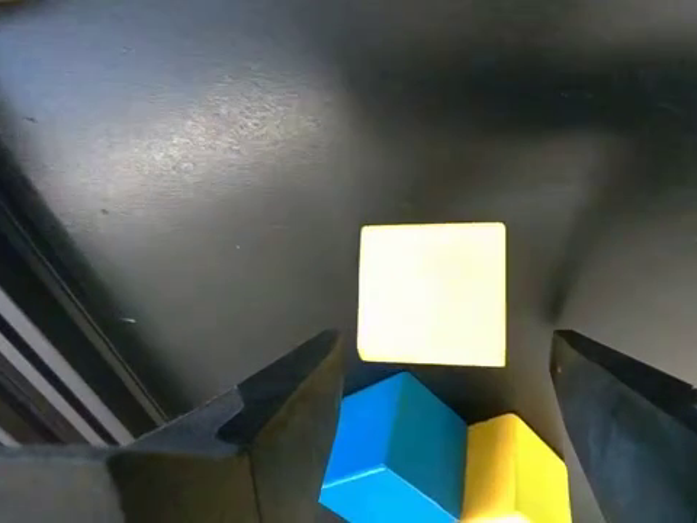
If a card slides sideways across the lens and the bright yellow block located at (516, 488) is still visible after the blue block located at (394, 474) is hidden, which side did the card come from, left or right? Answer: left
If the picture were rotated 270 degrees clockwise, would the blue block located at (394, 474) appear above or below the bright yellow block located at (516, 488)? Answer: below
